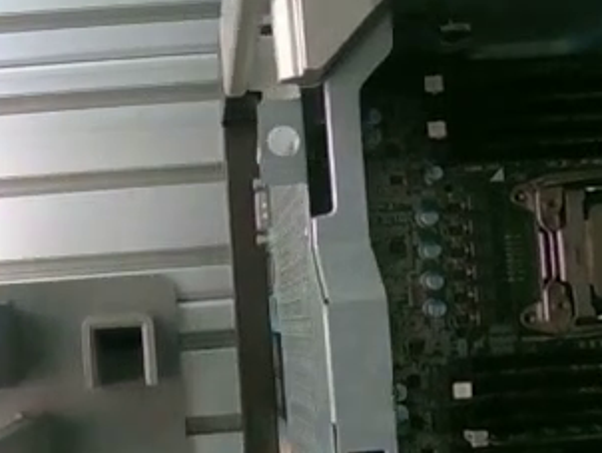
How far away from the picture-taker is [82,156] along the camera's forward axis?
0.37 metres

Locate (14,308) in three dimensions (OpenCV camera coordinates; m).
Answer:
(-0.132, 0.038, 0.353)

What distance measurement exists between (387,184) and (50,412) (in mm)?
186

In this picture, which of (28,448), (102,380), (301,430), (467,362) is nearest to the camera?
(301,430)

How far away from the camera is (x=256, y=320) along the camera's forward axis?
1.161ft

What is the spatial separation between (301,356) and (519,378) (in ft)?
0.47

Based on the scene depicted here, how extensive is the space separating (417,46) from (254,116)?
77 millimetres

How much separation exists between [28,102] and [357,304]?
0.23m

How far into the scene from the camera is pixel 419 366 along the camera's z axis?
1.186 feet

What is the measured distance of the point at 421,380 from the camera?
0.36 m

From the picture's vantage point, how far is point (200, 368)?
367 mm

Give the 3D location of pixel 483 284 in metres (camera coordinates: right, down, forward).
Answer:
(0.081, 0.027, 0.366)

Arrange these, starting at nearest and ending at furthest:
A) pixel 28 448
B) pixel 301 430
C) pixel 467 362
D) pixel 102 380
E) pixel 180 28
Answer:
1. pixel 301 430
2. pixel 28 448
3. pixel 102 380
4. pixel 467 362
5. pixel 180 28

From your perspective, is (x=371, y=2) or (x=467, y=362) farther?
(x=467, y=362)

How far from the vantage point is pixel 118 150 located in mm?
375

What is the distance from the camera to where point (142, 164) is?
0.38 metres

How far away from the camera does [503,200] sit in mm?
376

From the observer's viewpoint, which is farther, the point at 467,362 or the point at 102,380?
the point at 467,362

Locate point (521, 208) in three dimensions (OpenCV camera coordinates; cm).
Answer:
(10.0, -0.7, 37.6)

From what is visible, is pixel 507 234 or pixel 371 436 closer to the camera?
pixel 371 436

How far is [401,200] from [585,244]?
8.5 centimetres

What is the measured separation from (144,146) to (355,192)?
0.17 meters

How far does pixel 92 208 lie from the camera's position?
0.37 meters
